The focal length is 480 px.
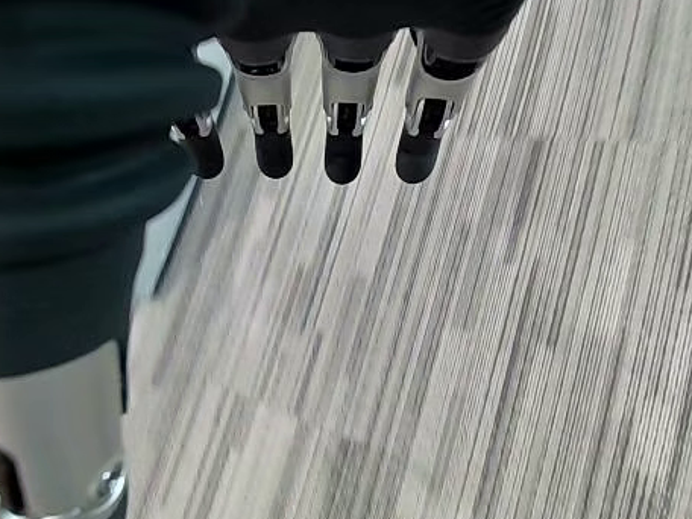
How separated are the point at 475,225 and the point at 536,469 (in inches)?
11.77

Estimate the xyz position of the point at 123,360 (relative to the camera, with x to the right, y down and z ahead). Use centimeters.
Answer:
(-3.6, 1.6, 7.5)

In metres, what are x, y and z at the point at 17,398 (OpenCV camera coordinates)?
(-0.046, 0.019, 0.063)

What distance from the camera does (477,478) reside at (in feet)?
1.840

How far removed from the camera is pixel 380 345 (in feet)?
2.139

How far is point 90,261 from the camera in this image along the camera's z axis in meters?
0.060

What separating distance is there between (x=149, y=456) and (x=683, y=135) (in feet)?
2.810

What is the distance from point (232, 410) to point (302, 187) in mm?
369

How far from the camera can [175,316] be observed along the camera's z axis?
2.689ft

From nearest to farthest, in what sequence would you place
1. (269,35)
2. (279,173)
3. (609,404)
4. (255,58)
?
(269,35)
(255,58)
(279,173)
(609,404)

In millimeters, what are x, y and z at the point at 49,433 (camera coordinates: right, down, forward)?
(-44, 26, 67)

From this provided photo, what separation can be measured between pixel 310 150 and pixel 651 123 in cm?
45.3

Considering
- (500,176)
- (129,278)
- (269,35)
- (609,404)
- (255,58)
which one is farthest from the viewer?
(500,176)

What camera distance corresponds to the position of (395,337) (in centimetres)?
64.7

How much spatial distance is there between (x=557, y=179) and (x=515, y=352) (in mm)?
219

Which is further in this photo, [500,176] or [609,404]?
[500,176]

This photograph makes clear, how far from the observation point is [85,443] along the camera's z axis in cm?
7.2

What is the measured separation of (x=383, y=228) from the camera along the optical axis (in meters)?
0.700

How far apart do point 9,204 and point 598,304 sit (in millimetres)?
609

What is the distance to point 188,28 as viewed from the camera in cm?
6.3

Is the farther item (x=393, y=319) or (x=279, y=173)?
(x=393, y=319)

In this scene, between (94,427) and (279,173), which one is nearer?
(94,427)

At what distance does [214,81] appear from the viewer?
0.238 feet
